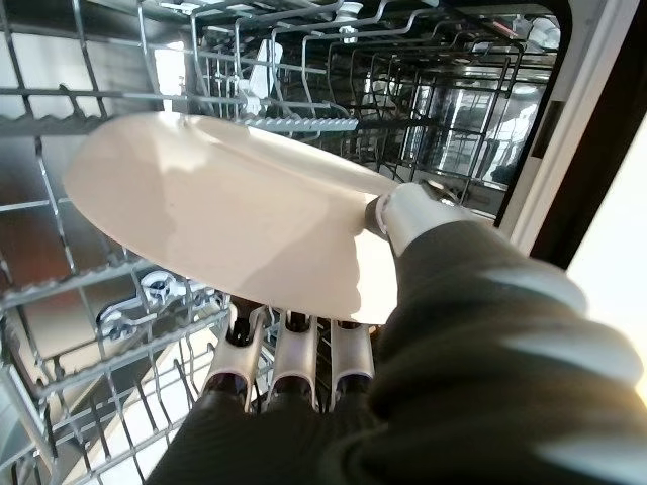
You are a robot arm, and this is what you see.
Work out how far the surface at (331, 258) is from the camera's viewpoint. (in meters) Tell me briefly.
About 0.113 m from the camera.
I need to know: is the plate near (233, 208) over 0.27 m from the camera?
No
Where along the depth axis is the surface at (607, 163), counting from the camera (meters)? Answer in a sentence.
I'd estimate 0.163 m.
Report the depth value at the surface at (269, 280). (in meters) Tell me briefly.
0.110 m from the camera.
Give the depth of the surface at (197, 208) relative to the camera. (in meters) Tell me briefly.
Around 0.109 m.
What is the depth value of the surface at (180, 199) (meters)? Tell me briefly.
0.110 m from the camera.
